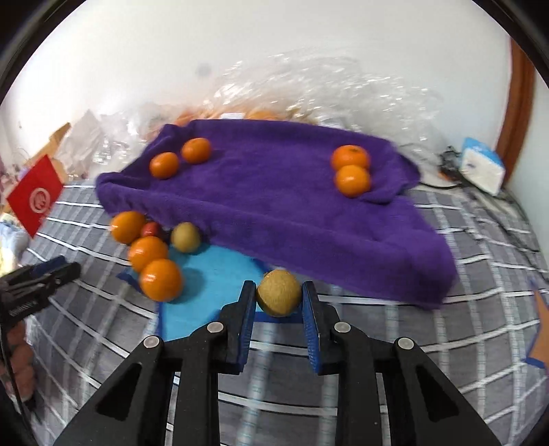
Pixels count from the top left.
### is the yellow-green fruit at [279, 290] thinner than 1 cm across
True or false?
false

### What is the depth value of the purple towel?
Estimated at 20.9 cm.

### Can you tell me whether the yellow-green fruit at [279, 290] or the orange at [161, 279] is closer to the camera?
The yellow-green fruit is the nearer one.

